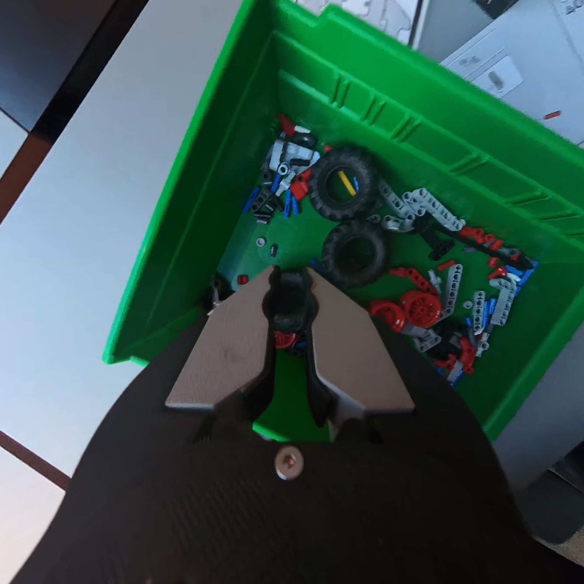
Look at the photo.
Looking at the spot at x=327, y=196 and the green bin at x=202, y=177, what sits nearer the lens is the green bin at x=202, y=177.
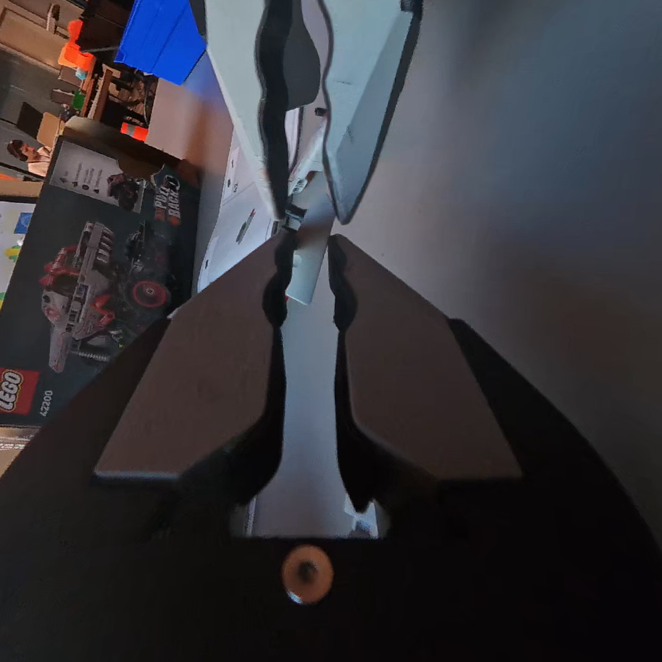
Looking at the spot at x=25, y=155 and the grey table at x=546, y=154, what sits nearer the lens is the grey table at x=546, y=154.
